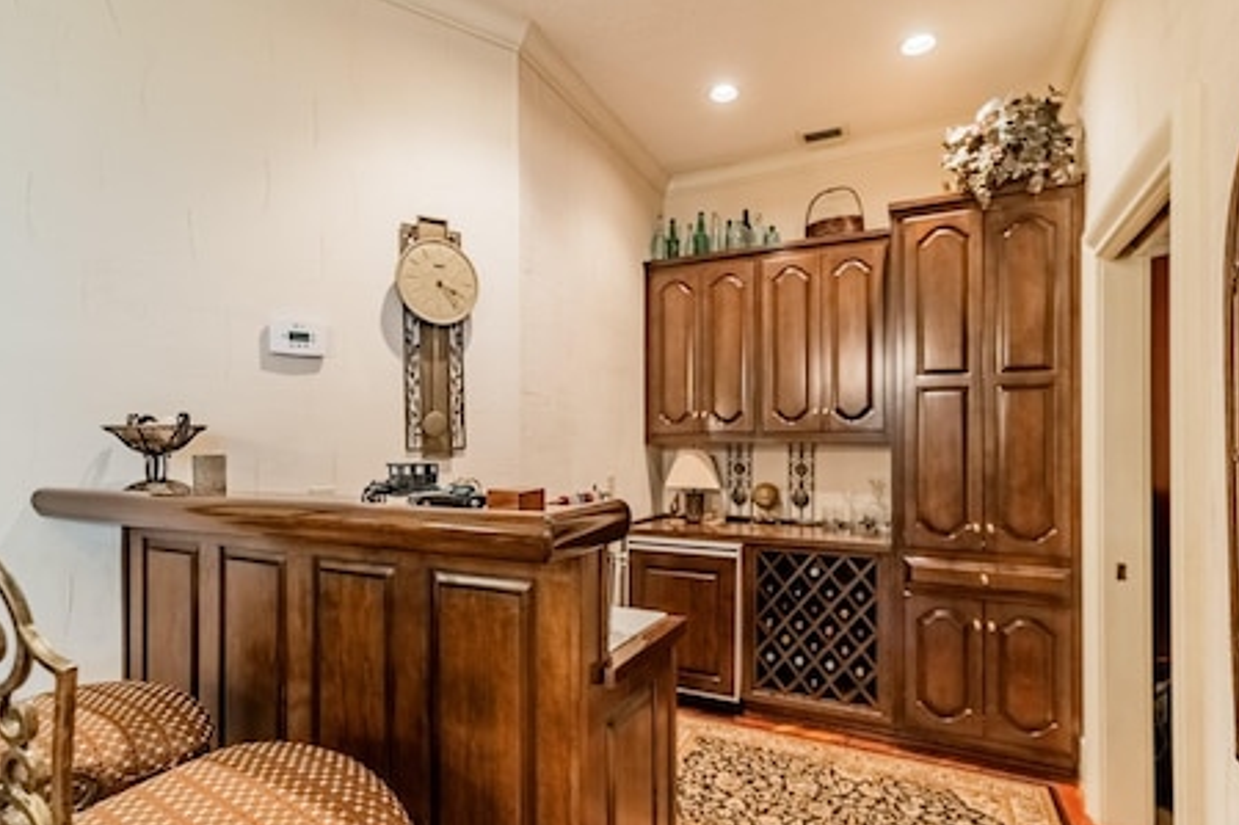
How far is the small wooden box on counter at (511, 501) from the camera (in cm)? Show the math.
Edge pixels: (484, 499), (546, 499)
True size ~ 11.5 cm
Size in the image = 546 - 484 = 62 px
Focal length ~ 690 px
Depth = focal length * true size / size in the image = 690 * 11.5 / 62 = 128.0 cm
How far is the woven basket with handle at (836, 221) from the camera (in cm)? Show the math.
Edge pixels: (803, 214), (864, 214)
True size ~ 34.0 cm
Size in the image = 864 - 803 = 61 px
Depth = focal length * true size / size in the image = 690 * 34.0 / 61 = 384.6 cm
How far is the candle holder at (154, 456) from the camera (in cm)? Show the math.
Edge pixels: (102, 430), (206, 430)
True size ~ 27.1 cm
Size in the image = 206 - 102 = 104 px
Depth = focal length * true size / size in the image = 690 * 27.1 / 104 = 179.8 cm
